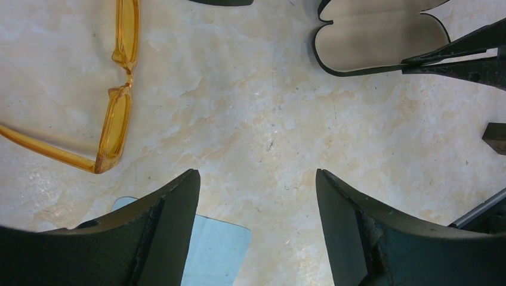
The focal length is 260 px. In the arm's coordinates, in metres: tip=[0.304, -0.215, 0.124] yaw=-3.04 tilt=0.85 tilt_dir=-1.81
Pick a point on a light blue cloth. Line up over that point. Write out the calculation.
Light blue cloth: pixel (220, 239)
Spot straight below the gripper: (216, 154)
Offset right in the image: about 0.004 m
Offset up in the image: about -0.089 m
Image right, in the arm's axes = (cos(yaw), sin(yaw)) = (cos(-3.04), sin(-3.04)) = (-0.995, -0.101)
Image up, in the arm's axes = (-sin(yaw), cos(yaw)) = (0.101, -0.995)
Move = offset right * image right + offset up * image up = 0.004 * (-0.995, -0.101) + (-0.089) * (0.101, -0.995) = (-0.013, 0.088) m
New position = tip + move = (0.304, -0.215) + (-0.013, 0.088) = (0.291, -0.127) m
Length of the move = sqrt((-0.013)^2 + 0.088^2) = 0.089 m
Lined up before moving (within 0.02 m)? 0.089 >= 0.02, so no
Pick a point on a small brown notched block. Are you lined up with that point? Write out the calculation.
Small brown notched block: pixel (494, 135)
Spot straight below the gripper: (216, 154)
Offset right in the image: about 0.427 m
Offset up in the image: about 0.014 m
Image right, in the arm's axes = (cos(yaw), sin(yaw)) = (cos(-3.04), sin(-3.04)) = (-0.995, -0.101)
Image up, in the arm's axes = (-sin(yaw), cos(yaw)) = (0.101, -0.995)
Move = offset right * image right + offset up * image up = 0.427 * (-0.995, -0.101) + 0.014 * (0.101, -0.995) = (-0.423, -0.057) m
New position = tip + move = (0.304, -0.215) + (-0.423, -0.057) = (-0.119, -0.272) m
Length of the move = sqrt((-0.423)^2 + (-0.057)^2) = 0.427 m
Lined up (within 0.02 m)? 0.427 >= 0.02, so no
